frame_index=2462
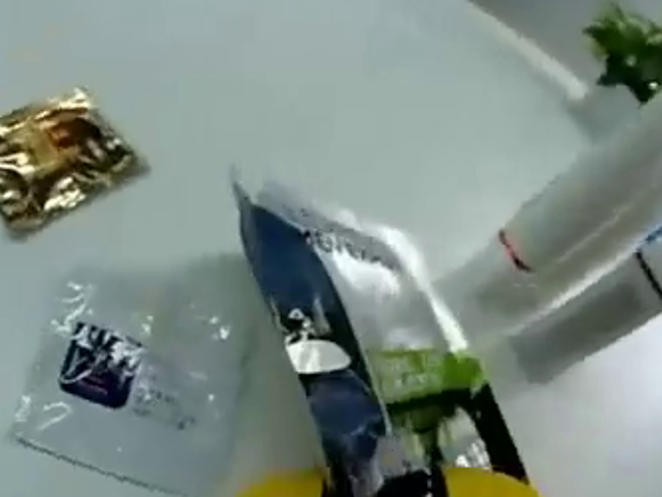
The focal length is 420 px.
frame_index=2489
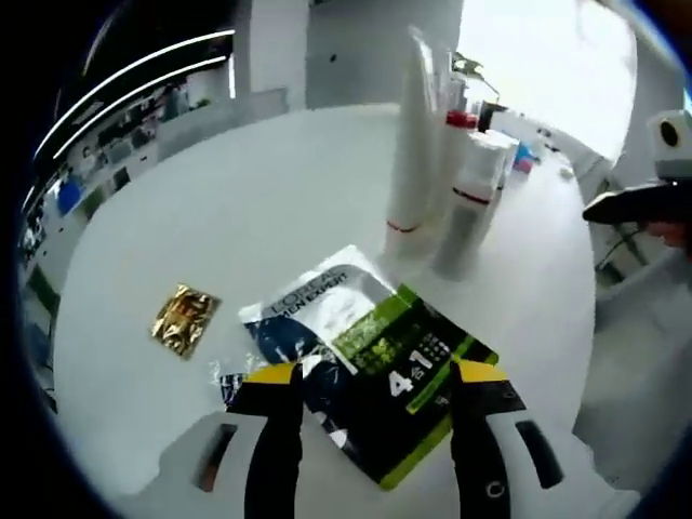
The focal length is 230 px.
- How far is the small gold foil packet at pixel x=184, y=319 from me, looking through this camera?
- It's roughly 148 millimeters from the lens.
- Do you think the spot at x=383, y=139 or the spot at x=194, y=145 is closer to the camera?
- Closer: the spot at x=383, y=139
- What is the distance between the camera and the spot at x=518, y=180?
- The depth is 389 millimeters.
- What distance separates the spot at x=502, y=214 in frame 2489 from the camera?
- The depth is 280 millimeters.
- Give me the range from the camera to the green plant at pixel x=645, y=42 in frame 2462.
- 629 millimeters from the camera.
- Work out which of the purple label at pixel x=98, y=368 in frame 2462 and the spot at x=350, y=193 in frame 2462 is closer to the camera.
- The closer one is the purple label at pixel x=98, y=368 in frame 2462.
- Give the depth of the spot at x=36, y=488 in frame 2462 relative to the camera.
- That's 79 millimeters.
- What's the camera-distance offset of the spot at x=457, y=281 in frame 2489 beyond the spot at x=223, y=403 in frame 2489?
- 82 millimeters farther.
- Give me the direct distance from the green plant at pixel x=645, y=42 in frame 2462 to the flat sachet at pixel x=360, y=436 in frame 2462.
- Close to 969 millimeters.
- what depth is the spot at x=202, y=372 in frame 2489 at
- Around 121 millimeters.
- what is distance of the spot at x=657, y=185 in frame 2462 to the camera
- Somewhere near 149 millimeters.
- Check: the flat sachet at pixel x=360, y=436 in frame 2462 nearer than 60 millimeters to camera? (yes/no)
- No.
